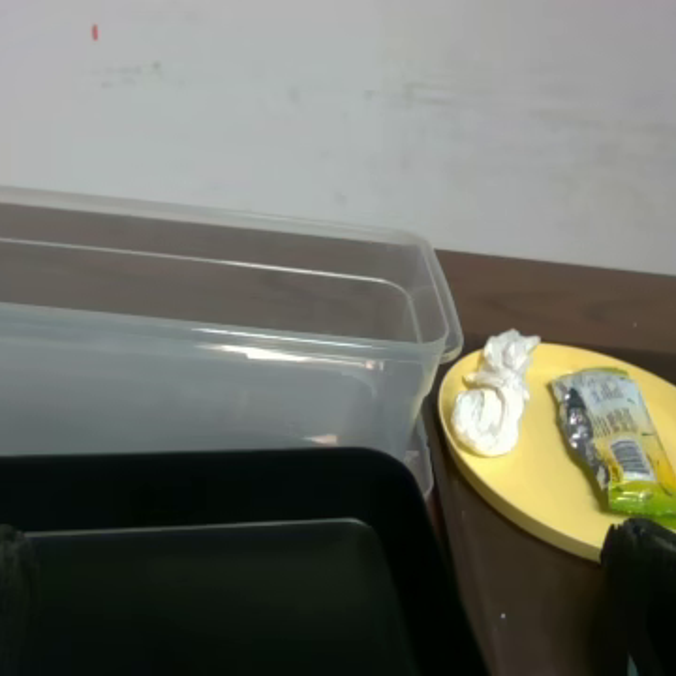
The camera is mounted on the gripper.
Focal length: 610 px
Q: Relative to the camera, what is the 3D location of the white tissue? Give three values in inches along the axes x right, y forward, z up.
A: [4.1, 14.3, -1.6]
